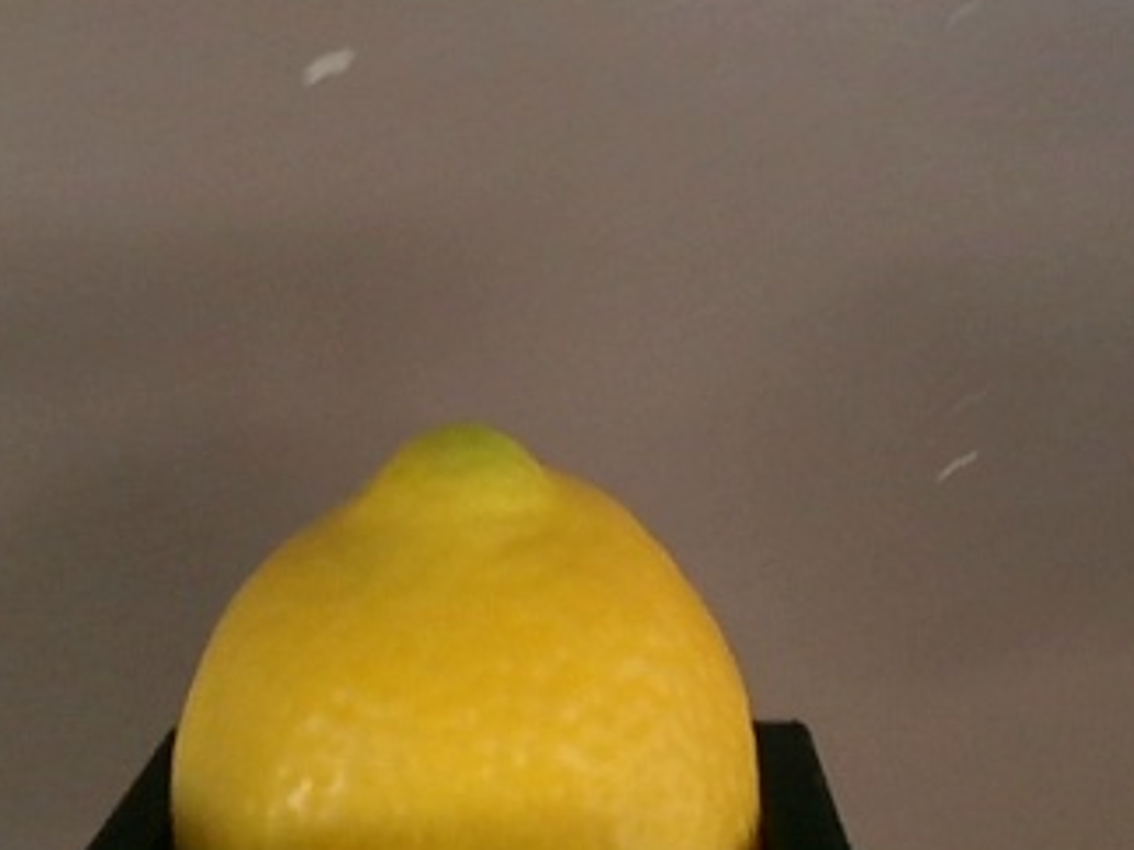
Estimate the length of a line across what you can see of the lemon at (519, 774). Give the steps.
Real span ≈ 5.5 cm
Endpoints: (173, 774), (754, 774)
Span in the image = 754 - 173 = 581 px
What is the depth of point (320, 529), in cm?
13.5
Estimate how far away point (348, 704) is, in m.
0.12
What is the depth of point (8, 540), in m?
0.28
